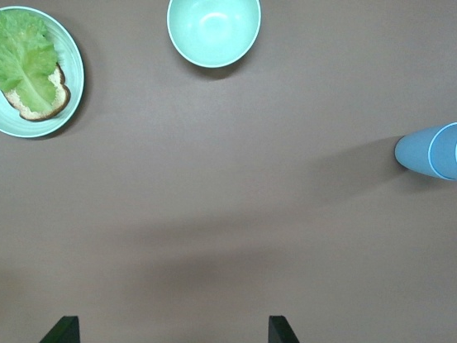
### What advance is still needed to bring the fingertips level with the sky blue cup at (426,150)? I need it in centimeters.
27.5 centimeters.

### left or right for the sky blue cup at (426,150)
Right.

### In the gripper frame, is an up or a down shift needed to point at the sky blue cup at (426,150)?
Up.

